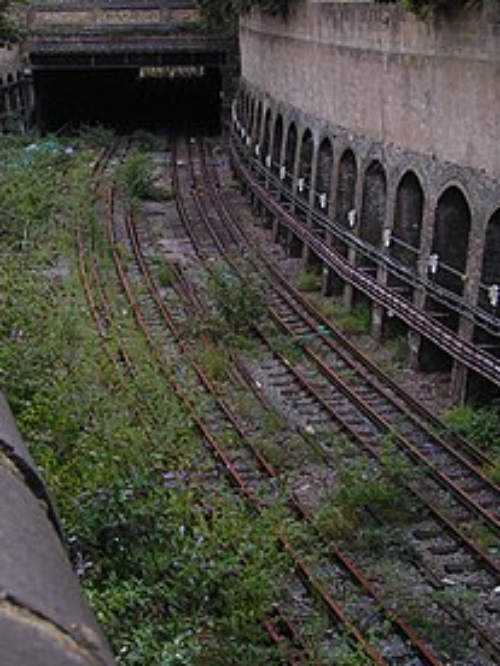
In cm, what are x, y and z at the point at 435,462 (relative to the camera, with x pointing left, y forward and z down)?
(-201, 1455, 139)

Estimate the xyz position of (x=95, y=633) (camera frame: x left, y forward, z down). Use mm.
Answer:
(102, 870, 197)

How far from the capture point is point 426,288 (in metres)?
18.3

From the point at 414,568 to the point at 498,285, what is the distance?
19.7ft

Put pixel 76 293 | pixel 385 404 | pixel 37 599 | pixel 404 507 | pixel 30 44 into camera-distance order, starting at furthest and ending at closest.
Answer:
pixel 30 44, pixel 76 293, pixel 385 404, pixel 404 507, pixel 37 599

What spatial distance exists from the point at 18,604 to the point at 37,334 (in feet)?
40.4

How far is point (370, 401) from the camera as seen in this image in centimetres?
1662

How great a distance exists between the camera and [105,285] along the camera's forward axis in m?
22.0

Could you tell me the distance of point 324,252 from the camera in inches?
903

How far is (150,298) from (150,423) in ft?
27.2

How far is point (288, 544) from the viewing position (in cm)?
1109

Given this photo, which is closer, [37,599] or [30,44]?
[37,599]

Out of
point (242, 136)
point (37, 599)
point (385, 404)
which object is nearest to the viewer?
point (37, 599)

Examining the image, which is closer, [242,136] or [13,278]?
[13,278]

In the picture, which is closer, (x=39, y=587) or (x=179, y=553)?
(x=39, y=587)

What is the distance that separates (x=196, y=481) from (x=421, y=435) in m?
4.10

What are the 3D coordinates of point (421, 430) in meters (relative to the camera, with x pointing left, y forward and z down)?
(-1.99, 15.61, 1.13)

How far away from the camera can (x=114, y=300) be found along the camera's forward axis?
20948mm

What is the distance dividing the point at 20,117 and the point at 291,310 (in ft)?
97.7

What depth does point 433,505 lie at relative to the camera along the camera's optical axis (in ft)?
42.7

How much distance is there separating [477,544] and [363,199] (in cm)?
1176

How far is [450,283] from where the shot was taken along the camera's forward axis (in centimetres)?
1871

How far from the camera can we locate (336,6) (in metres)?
24.8
